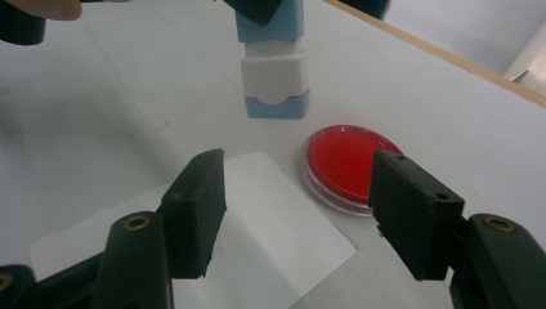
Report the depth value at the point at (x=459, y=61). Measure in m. Around 0.443 meters.
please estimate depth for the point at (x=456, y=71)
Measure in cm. The point at (x=456, y=71) sits about 36.0 centimeters away.
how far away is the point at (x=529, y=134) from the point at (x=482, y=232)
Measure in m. Estimated: 0.302 meters.
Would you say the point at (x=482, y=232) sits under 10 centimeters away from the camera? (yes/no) Yes
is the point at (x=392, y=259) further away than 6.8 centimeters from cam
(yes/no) Yes
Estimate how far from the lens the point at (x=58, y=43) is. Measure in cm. The camera is 29.3 centimeters from the point at (x=58, y=43).
